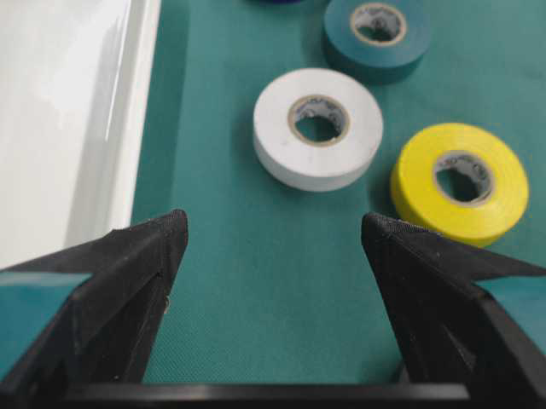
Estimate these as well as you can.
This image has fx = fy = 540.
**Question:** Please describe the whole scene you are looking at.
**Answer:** Several rolls of tape in white, yellow and blue tones lie on a dark green surface. A white tray-like object runs along the left side. Two black gripper fingers with teal parts reach in from the bottom corners, with nothing held between them.

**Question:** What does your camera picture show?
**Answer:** It shows a gripper open above a green surface with colored tape rolls on it and a white tray-like object to the left.

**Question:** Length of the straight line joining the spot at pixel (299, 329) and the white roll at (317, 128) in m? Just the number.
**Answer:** 0.124

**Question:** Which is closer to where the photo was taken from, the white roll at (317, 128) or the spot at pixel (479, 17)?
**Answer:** white roll at (317, 128)

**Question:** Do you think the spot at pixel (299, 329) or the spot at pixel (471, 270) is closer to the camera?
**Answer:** spot at pixel (471, 270)

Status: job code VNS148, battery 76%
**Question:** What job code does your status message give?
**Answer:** VNS148

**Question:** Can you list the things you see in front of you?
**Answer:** Rolls of tape, a white tray, a green surface, gripper fingers

